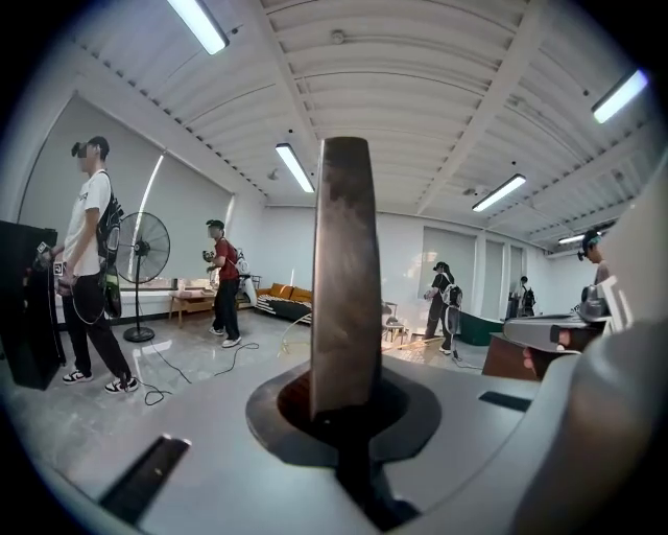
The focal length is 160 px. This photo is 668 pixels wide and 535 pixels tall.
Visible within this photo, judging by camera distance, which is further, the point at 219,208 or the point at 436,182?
the point at 219,208

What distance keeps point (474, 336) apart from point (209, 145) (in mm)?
6153

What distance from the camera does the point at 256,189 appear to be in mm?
3454

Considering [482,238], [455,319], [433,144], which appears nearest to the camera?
[433,144]

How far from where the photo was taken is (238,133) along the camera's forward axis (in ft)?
5.492

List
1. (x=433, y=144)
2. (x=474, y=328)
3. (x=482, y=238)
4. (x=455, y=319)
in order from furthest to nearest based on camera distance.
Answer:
1. (x=482, y=238)
2. (x=474, y=328)
3. (x=455, y=319)
4. (x=433, y=144)

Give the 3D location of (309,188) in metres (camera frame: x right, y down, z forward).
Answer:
(-0.474, -1.406, 2.592)

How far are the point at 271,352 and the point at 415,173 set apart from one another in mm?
3396

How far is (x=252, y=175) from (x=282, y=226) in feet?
4.706

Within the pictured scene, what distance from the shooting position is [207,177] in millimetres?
2239

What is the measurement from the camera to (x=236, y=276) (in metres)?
1.859

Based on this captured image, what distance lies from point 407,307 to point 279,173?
374.5cm

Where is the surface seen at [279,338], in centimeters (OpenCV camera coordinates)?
(-89.5, 109.5, 227.8)

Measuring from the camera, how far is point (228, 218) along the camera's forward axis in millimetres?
2966

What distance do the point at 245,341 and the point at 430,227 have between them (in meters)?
4.289

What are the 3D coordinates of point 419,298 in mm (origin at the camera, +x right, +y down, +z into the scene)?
(1861, 678, 3288)

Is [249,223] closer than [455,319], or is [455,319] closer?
[455,319]

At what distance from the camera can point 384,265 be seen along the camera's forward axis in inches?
134.43

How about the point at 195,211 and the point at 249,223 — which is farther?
the point at 249,223

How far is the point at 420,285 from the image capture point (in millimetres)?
3312

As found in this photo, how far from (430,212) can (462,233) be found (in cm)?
106.4

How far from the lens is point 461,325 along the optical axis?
2790 mm

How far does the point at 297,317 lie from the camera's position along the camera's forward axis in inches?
117.85
